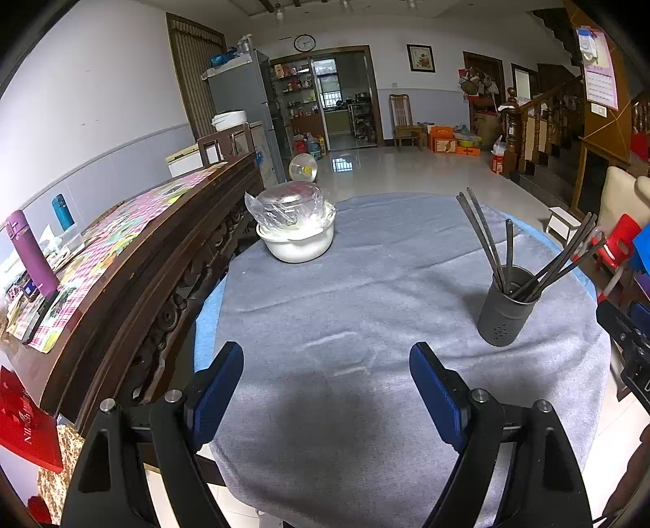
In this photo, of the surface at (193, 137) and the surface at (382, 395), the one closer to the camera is the surface at (382, 395).
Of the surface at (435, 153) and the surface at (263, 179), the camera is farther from the surface at (435, 153).
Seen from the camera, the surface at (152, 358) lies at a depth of 35.4 cm.
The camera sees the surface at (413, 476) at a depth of 20.7 cm.
